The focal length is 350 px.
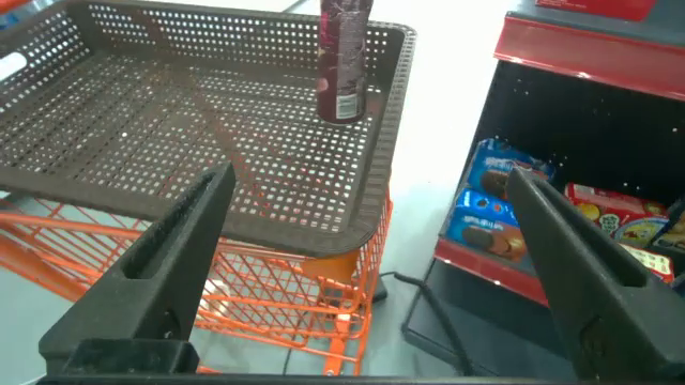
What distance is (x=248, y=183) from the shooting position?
0.406 metres

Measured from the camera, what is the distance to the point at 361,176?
40.3 centimetres

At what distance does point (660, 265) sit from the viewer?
52.6 cm
